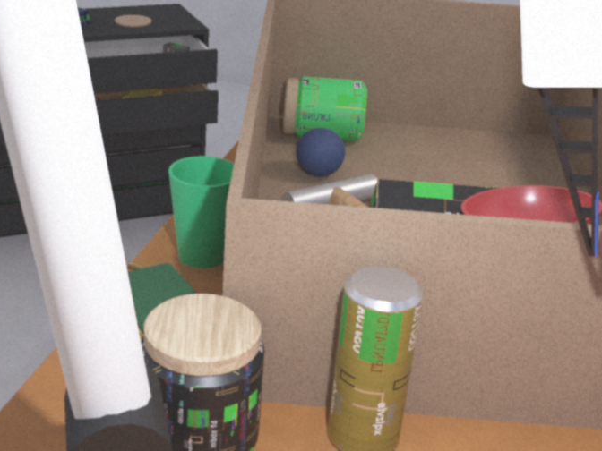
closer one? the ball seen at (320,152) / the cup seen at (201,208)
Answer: The cup
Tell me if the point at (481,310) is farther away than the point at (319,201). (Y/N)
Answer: N
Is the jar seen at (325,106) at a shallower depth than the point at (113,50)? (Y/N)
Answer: Y
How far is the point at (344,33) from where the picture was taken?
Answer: 117.4cm
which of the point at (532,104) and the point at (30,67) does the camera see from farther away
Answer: The point at (532,104)
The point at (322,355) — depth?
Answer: 68.7cm
